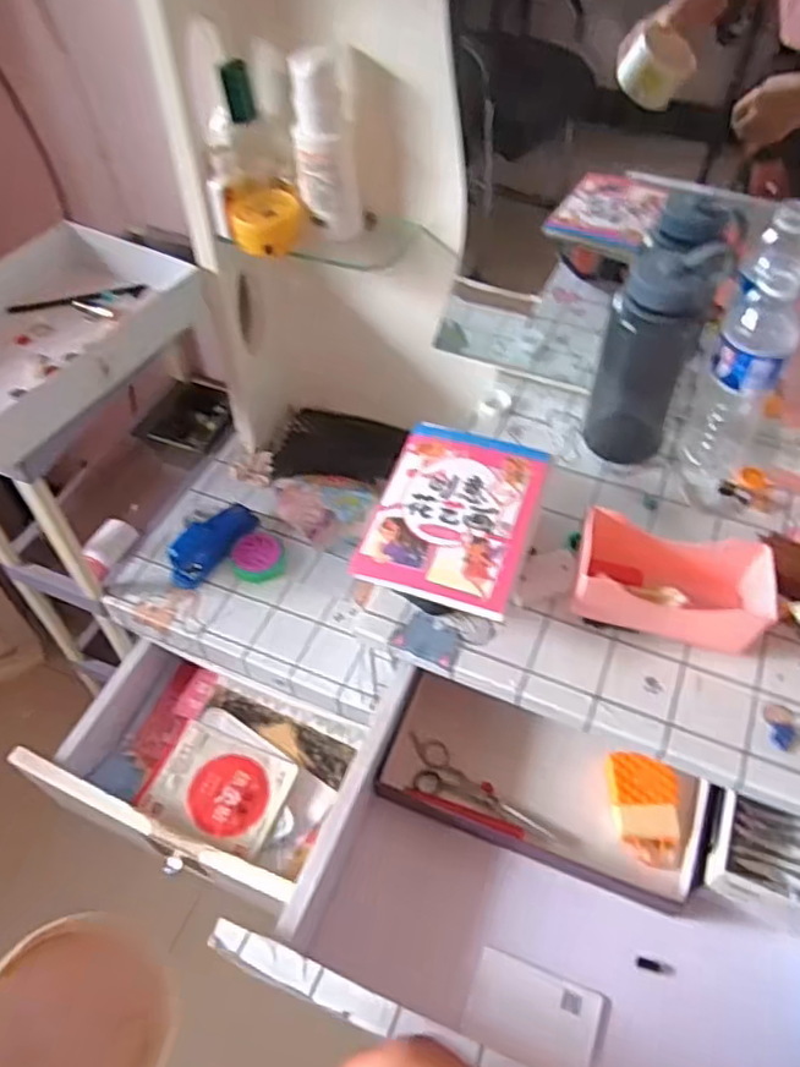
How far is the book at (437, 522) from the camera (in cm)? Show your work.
Opposite edges: (479, 435), (424, 600)
Physical span ~ 15.3 cm
Span in pixels = sqrt((479 - 424)**2 + (600 - 435)**2) = 174 px
Focal length ~ 760 px
Distance from the camera = focal length * physical span / span in pixels = 760 * 15.3 / 174 = 66.8 cm
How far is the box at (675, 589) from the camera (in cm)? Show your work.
Opposite edges: (577, 561), (779, 606)
Physical span ~ 17.6 cm
Span in pixels = sqrt((779 - 577)**2 + (606 - 561)**2) = 207 px
Distance from the camera = focal length * physical span / span in pixels = 760 * 17.6 / 207 = 64.6 cm
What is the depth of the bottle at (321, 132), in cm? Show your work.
Opposite edges: (307, 47), (337, 240)
Physical span ~ 18.9 cm
Span in pixels = sqrt((337 - 307)**2 + (240 - 47)**2) = 195 px
Distance from the camera = focal length * physical span / span in pixels = 760 * 18.9 / 195 = 73.7 cm
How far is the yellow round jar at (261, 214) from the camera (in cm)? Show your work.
Opposite edges: (226, 219), (307, 219)
Physical span ~ 8.2 cm
Span in pixels = 307 - 226 = 81 px
Distance from the camera = focal length * physical span / span in pixels = 760 * 8.2 / 81 = 76.9 cm
